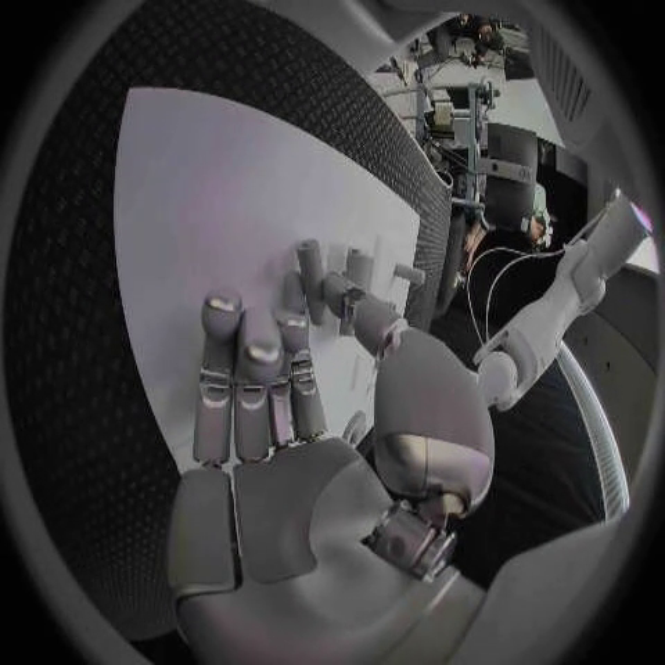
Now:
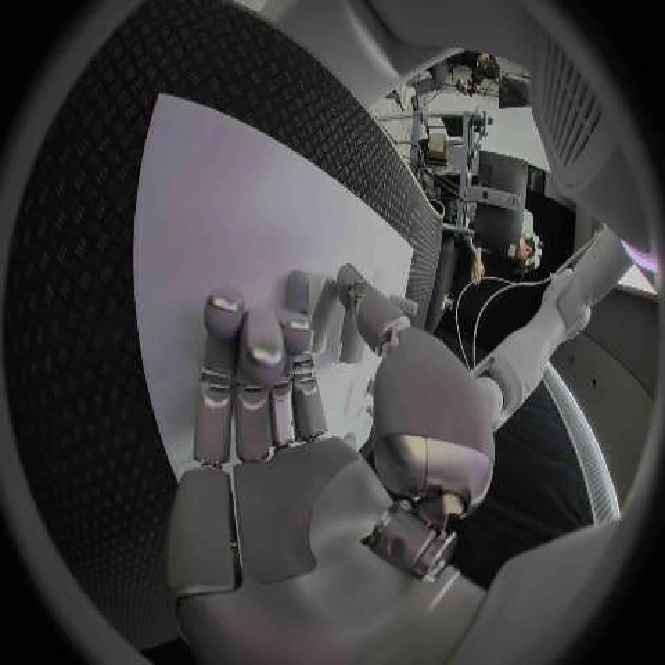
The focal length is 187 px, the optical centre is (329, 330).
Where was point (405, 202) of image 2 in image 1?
[412, 175]
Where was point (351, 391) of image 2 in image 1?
[358, 366]
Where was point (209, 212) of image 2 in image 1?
[205, 194]
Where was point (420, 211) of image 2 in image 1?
[429, 184]
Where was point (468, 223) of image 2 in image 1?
[479, 197]
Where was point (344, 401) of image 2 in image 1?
[354, 379]
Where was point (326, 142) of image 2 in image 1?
[323, 114]
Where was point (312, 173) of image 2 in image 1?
[310, 146]
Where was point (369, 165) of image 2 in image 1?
[373, 137]
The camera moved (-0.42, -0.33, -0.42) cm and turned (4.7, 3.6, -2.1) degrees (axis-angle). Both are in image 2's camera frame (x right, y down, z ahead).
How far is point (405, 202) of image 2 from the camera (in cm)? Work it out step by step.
In image 1: (412, 175)
Lens distortion: too large to triangulate
Depth by eye ≈ 26.5 cm
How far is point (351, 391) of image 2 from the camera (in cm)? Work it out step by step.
In image 1: (358, 366)
Lens distortion: too large to triangulate
Depth by eye ≈ 27.0 cm
